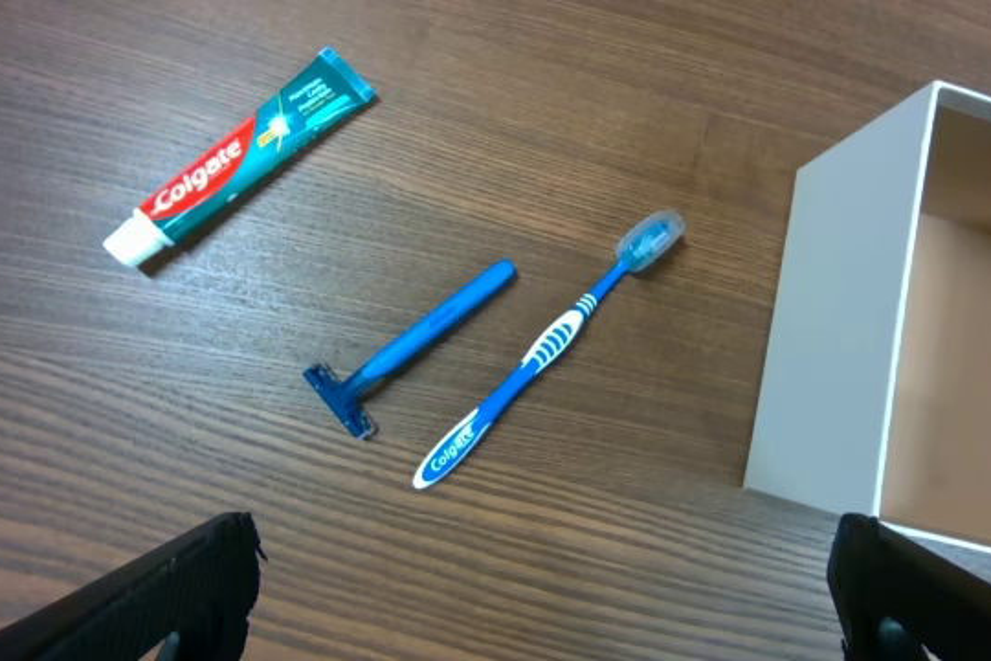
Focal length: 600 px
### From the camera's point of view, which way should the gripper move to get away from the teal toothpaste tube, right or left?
right

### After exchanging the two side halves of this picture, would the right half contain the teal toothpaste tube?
yes

